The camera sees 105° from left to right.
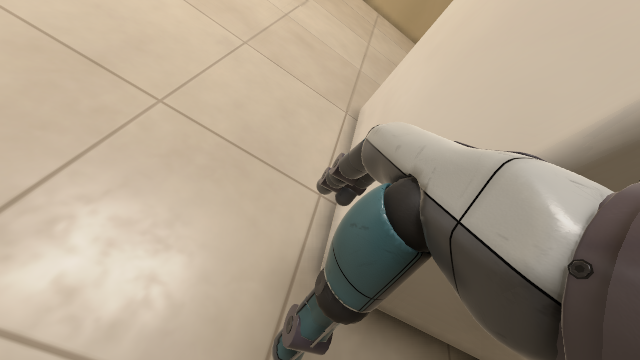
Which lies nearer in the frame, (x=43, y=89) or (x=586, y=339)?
(x=586, y=339)

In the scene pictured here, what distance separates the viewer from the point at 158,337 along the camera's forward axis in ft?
0.79

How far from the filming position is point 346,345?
1.081 ft

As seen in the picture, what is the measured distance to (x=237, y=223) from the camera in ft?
1.12

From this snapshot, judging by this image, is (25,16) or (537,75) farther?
(25,16)

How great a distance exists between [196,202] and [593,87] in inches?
15.23

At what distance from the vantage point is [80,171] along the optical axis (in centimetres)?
28.1

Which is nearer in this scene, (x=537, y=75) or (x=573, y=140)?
(x=573, y=140)

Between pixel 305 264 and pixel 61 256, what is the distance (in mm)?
264

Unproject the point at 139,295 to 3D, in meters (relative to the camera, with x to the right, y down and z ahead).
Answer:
(-0.183, 0.117, 0.250)

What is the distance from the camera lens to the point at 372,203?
0.328 ft

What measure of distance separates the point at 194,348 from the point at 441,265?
278 mm

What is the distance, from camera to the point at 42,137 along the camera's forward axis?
0.28 metres

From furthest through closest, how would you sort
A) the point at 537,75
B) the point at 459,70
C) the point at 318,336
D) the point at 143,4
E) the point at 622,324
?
the point at 143,4
the point at 459,70
the point at 537,75
the point at 318,336
the point at 622,324

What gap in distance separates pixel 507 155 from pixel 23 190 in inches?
15.58

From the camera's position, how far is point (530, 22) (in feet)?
0.77

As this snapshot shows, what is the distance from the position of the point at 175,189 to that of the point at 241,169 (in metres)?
0.10

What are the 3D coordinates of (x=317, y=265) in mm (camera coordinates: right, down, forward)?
(-4, 129, 371)

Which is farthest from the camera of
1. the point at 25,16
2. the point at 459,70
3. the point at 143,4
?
the point at 143,4

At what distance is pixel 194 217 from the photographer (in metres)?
0.32

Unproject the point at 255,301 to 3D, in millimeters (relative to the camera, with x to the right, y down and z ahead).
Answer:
(-79, 149, 302)

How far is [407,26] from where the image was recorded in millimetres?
1494

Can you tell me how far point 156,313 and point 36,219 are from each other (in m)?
0.15
